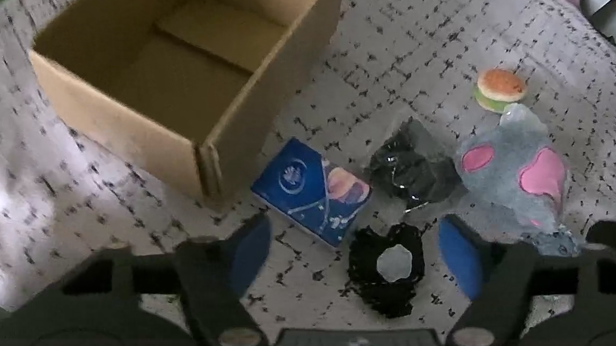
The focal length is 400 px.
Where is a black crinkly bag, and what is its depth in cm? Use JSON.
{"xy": [410, 166], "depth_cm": 28.4}
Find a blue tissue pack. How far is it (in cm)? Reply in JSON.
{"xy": [313, 193], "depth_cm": 25.6}
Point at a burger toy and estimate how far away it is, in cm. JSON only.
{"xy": [501, 88], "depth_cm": 35.1}
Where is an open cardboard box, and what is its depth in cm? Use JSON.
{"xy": [190, 37], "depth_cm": 32.0}
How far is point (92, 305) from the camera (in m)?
0.059
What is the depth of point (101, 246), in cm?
21.6
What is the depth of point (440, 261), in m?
0.277
